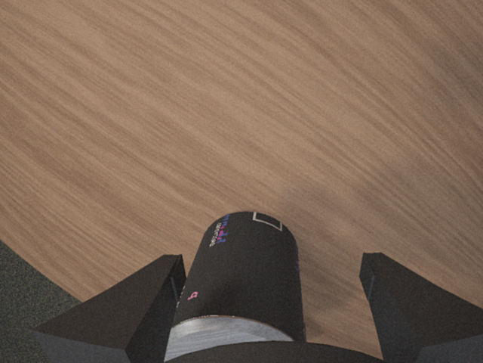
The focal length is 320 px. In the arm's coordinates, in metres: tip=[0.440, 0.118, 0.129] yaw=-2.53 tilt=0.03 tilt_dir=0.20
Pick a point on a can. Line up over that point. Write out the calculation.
Can: at (240, 286)
Going straight down, the gripper lands at: (276, 176)
Error right in the image ≈ -0.016 m
Error up in the image ≈ -0.024 m
Image right, in the arm's axes = (cos(yaw), sin(yaw)) = (cos(-2.53), sin(-2.53)) = (-0.819, -0.574)
Image up, in the arm's axes = (-sin(yaw), cos(yaw)) = (0.574, -0.819)
Move = error right × image right + error up × image up = -0.016 × (-0.819, -0.574) + (-0.024) × (0.574, -0.819) = (-0.001, 0.029) m
Goal = tip + move = (0.440, 0.118) + (-0.001, 0.029) = (0.439, 0.147) m
Length of the move = √((-0.001)² + 0.029²) = 0.029 m
Lined up already (within 0.02 m)? 0.029 ≥ 0.02, so no
